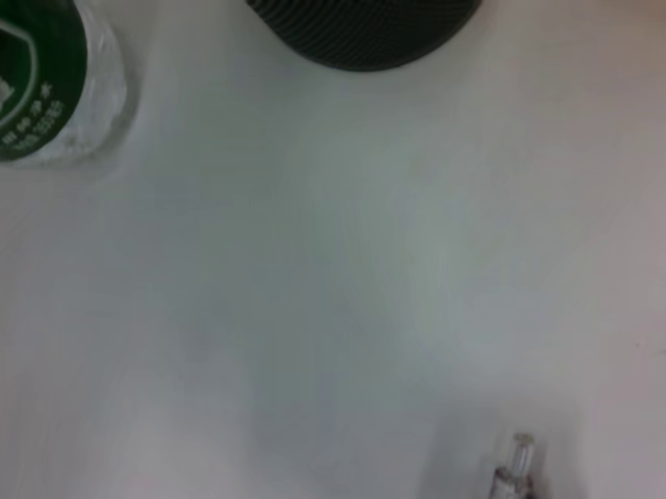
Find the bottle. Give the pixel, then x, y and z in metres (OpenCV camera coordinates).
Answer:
[52,84], at (-0.077, -0.044, 0.170)

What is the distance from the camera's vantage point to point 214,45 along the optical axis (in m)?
0.21

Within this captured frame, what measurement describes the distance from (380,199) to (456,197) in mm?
23

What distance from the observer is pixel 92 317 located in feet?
0.71

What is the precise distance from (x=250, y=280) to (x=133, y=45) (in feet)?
0.29

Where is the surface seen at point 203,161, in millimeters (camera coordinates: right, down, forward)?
(-45, -29, 207)

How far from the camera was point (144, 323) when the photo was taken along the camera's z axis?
21.2cm

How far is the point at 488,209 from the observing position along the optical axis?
188mm

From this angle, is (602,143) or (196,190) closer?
(602,143)

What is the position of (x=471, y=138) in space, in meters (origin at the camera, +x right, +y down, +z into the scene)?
(0.039, -0.034, 0.189)

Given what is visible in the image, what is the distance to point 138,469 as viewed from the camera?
212mm

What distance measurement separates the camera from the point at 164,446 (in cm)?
21.0

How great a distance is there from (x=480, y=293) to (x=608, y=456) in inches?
2.28

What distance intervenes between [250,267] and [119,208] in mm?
51

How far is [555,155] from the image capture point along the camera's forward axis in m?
0.18

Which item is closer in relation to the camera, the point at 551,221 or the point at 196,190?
the point at 551,221

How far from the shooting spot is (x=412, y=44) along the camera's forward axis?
0.18m
